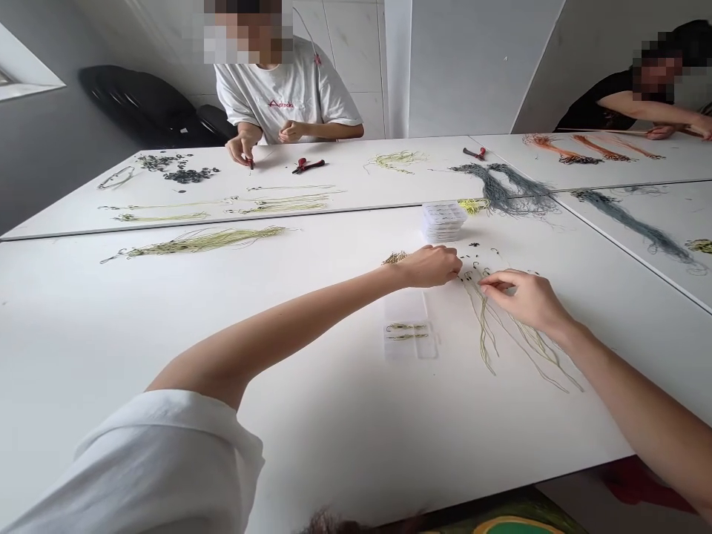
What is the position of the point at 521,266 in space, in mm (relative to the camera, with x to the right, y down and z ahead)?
(303, -1, 378)

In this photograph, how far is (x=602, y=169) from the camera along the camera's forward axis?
1.899 feet

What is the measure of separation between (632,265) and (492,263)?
0.893ft

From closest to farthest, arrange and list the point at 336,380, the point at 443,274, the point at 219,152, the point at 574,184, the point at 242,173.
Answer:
1. the point at 336,380
2. the point at 443,274
3. the point at 574,184
4. the point at 242,173
5. the point at 219,152

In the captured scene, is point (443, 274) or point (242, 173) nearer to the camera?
point (443, 274)

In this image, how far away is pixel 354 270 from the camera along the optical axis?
498 mm

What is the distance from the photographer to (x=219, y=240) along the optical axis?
543 mm

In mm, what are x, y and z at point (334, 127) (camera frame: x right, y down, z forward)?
(-70, -671, 883)

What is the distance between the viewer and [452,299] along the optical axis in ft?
1.16

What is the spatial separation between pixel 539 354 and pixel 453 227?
0.964ft

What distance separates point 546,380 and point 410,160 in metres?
0.81

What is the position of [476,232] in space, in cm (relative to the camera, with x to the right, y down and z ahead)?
(25.9, -9.8, 46.1)

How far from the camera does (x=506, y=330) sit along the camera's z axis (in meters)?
0.30

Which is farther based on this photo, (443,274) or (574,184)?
(574,184)

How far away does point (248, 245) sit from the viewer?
52.8cm

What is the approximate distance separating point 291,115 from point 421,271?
929 millimetres

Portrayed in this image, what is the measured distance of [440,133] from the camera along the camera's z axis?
3.099ft

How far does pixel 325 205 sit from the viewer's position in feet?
1.86

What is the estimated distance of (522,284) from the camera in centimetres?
25.8

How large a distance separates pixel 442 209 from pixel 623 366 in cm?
36.7

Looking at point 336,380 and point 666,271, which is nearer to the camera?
point 336,380

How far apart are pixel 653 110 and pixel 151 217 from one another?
1.60 metres

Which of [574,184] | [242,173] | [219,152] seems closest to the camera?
[574,184]
